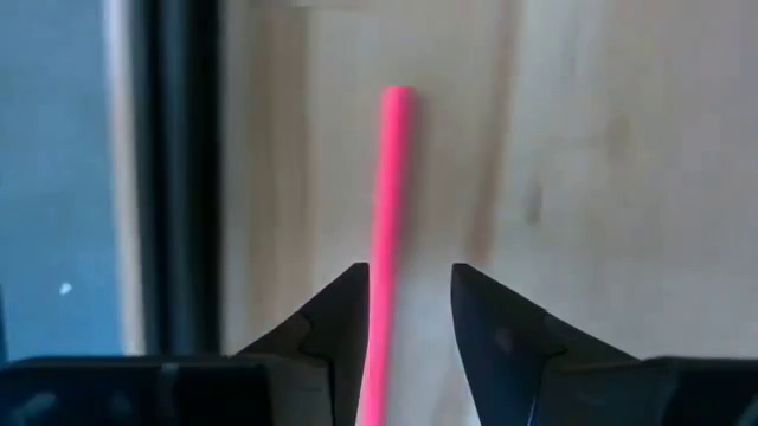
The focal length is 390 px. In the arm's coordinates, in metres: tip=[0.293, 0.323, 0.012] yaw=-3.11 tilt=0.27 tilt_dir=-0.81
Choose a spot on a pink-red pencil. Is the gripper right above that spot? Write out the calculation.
Pink-red pencil: at (390, 176)
Where the gripper would land: (423, 263)
Gap right in the image ~ -0.011 m
Gap up in the image ~ 0.029 m
Image right, in the arm's axes = (cos(yaw), sin(yaw)) = (cos(-3.11), sin(-3.11)) = (-1.000, -0.032)
Image up, in the arm's axes = (-sin(yaw), cos(yaw)) = (0.032, -1.000)
Move = gap right * image right + gap up * image up = -0.011 * (-1.000, -0.032) + 0.029 * (0.032, -1.000) = (0.012, -0.029) m
New position = tip + move = (0.293, 0.323) + (0.012, -0.029) = (0.305, 0.294) m
Length of the move = sqrt(0.012**2 + (-0.029)**2) = 0.031 m
Lined up (within 0.02 m)? 0.031 >= 0.02, so no
